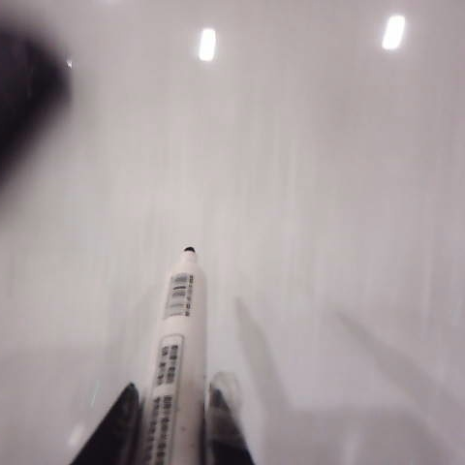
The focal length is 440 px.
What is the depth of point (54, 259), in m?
0.294
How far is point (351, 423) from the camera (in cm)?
23.6
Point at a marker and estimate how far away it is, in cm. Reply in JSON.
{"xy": [171, 421], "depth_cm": 8.7}
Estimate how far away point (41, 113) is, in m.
0.282
